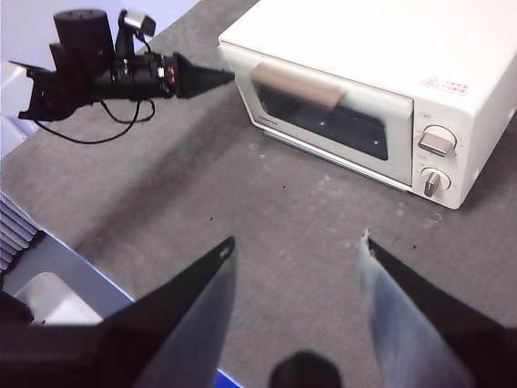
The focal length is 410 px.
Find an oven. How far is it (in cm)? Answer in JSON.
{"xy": [392, 41], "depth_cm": 48.9}
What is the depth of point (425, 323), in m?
0.08
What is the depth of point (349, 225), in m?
0.58
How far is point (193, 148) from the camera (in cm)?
72.9
